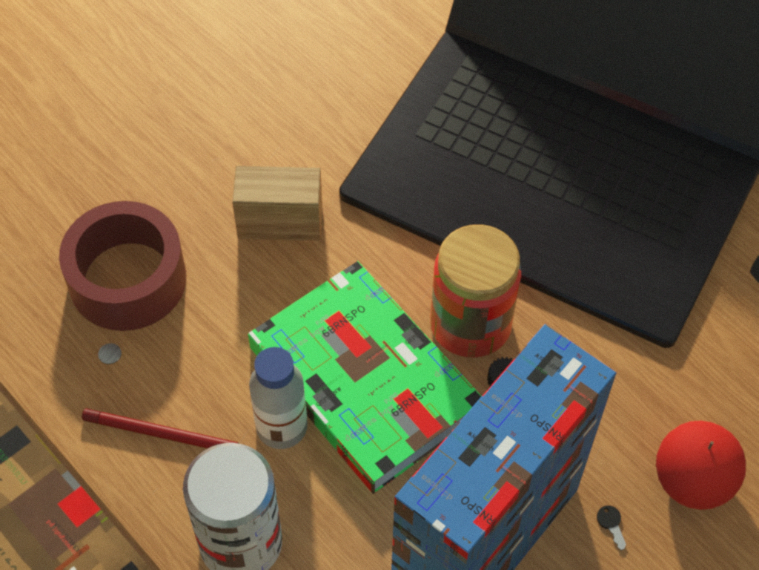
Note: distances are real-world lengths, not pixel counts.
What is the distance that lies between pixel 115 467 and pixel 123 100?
0.38 metres

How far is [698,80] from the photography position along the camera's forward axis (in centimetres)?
128.9

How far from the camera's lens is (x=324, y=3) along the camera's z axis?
1.41 meters

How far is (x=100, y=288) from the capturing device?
1.18 m

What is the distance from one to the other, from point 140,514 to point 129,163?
0.35 m

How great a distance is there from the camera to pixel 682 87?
1.30m

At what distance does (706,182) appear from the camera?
128.3 centimetres

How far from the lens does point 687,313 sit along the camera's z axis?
1214 mm

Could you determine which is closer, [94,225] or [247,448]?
[247,448]

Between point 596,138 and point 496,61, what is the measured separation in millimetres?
128

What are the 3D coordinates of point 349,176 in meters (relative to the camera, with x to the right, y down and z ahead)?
(-0.028, -0.100, 1.285)

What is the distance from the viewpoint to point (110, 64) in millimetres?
1366

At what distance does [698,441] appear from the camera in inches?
43.08

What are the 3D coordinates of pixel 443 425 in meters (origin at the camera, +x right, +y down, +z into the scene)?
(0.052, 0.114, 1.142)

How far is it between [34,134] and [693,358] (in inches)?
25.20

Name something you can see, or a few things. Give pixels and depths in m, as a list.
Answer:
- jar (474, 291): 1.109 m
- bottle (278, 399): 1.087 m

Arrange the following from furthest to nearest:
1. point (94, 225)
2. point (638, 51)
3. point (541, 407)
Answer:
1. point (638, 51)
2. point (94, 225)
3. point (541, 407)

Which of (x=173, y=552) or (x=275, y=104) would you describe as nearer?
(x=173, y=552)
